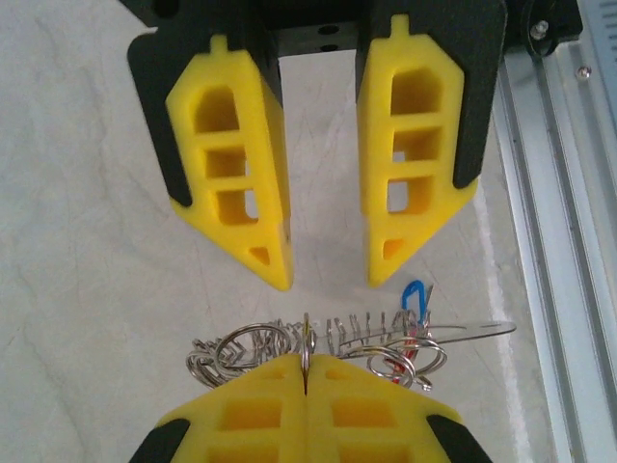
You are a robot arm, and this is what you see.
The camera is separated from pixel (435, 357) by 28.9 centimetres.
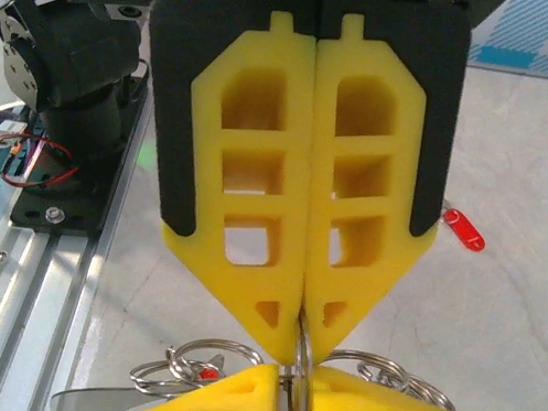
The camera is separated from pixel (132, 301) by 32.2 centimetres.
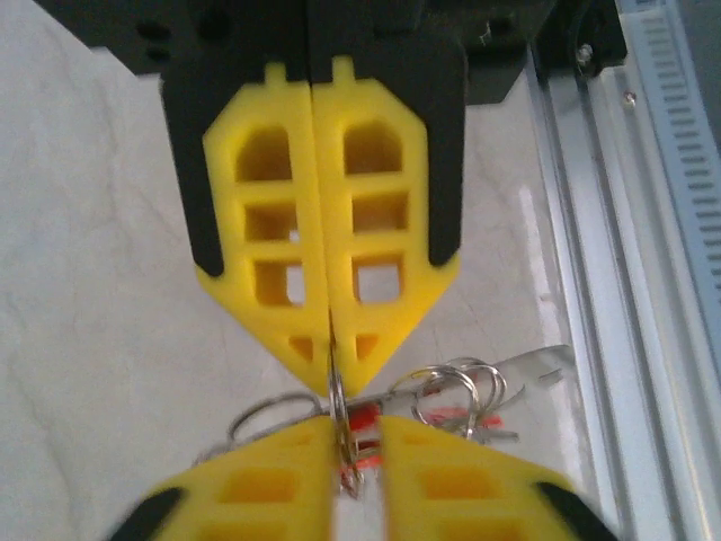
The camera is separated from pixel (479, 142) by 35.8 centimetres.
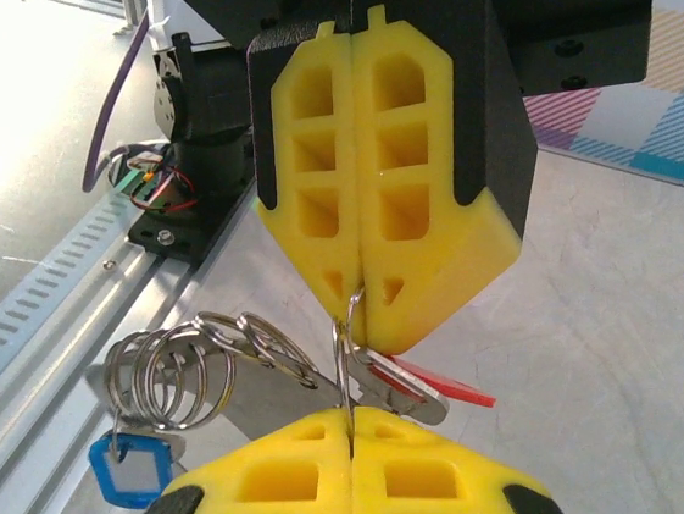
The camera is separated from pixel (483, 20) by 7.8 centimetres.
